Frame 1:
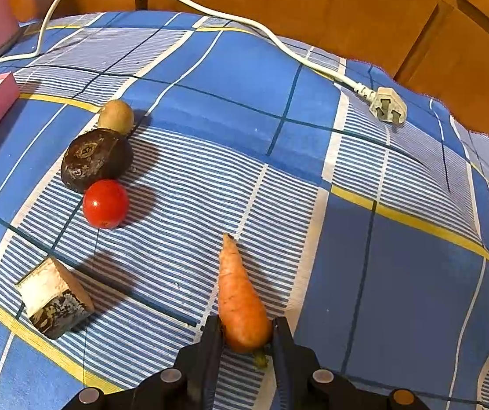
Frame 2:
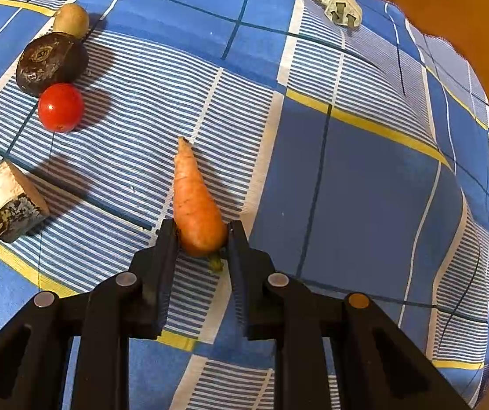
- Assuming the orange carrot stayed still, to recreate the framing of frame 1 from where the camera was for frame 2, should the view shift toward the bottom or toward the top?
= toward the top
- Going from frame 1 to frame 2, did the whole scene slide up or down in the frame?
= up
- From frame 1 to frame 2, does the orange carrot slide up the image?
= yes
